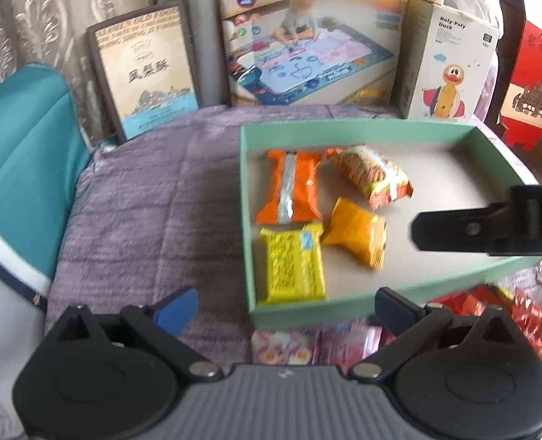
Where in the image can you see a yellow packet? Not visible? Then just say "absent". (292, 267)
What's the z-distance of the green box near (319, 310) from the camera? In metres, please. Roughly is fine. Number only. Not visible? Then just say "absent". 0.20
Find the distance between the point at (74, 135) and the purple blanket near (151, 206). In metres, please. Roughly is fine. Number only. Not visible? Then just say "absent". 0.25
